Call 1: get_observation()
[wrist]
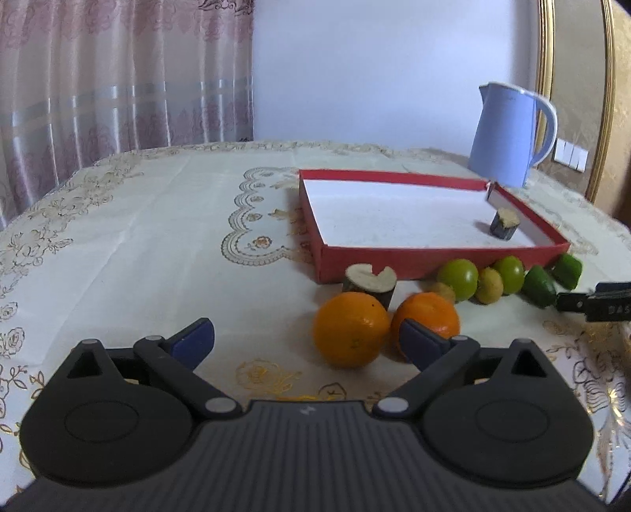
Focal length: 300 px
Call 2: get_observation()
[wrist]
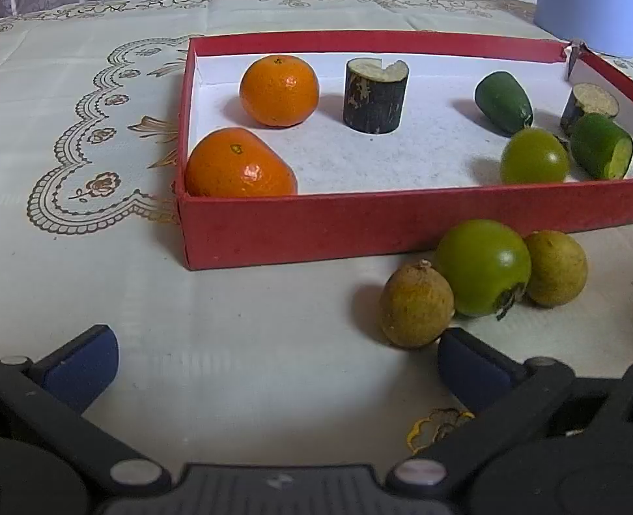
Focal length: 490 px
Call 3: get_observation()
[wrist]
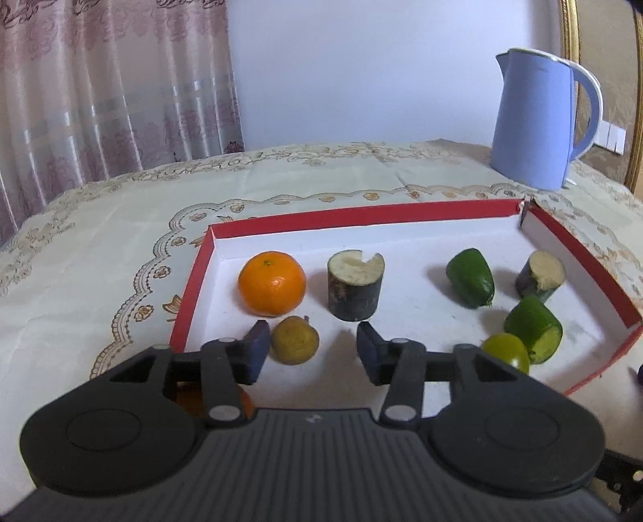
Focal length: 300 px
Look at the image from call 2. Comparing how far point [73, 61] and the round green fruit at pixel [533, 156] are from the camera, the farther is point [73, 61].
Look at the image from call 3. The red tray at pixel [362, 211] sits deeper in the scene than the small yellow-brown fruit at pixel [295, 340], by 9 centimeters.
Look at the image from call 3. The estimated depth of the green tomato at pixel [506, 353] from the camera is 12 centimeters.
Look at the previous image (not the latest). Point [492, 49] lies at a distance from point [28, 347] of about 36 centimeters.
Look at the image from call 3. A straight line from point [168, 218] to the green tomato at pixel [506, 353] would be 36 centimeters long.
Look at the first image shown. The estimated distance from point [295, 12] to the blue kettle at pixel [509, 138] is 103 centimeters.
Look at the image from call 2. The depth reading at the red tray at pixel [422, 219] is 18 centimeters.
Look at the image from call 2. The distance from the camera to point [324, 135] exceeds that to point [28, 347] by 11 centimeters.
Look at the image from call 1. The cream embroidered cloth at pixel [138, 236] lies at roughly 27 centimeters from the camera.
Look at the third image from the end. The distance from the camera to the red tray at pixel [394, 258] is 22 centimeters.
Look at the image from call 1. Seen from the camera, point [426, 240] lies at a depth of 30 centimeters.
